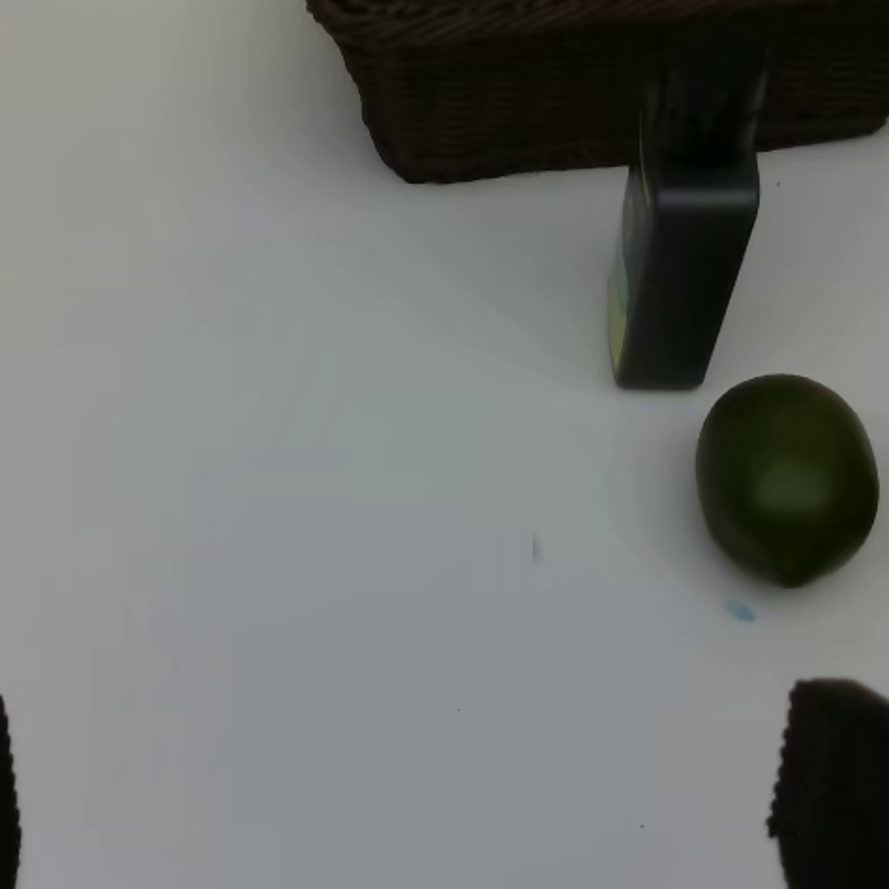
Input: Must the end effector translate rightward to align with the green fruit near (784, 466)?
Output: yes
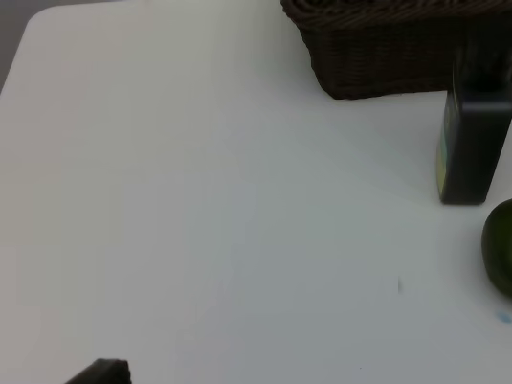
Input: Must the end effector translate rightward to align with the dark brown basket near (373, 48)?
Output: yes
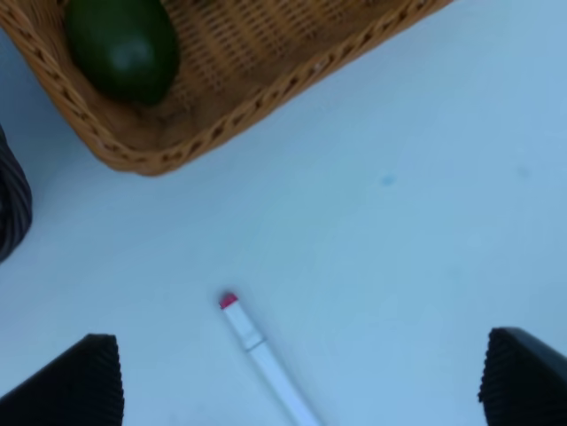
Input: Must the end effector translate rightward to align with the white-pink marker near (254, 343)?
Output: no
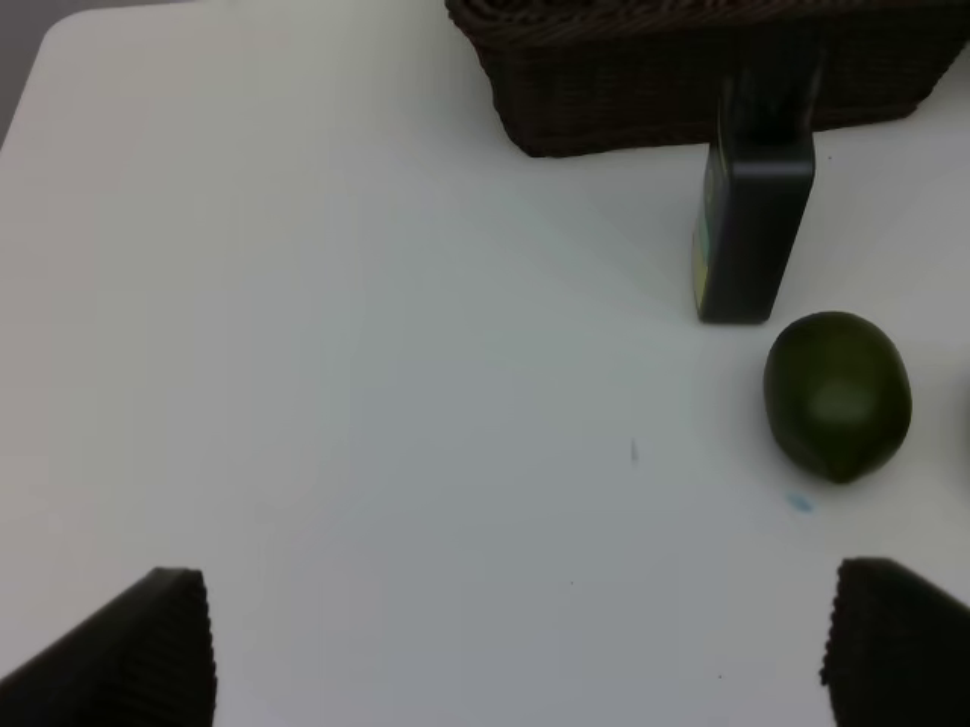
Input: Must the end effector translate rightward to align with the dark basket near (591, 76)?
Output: yes
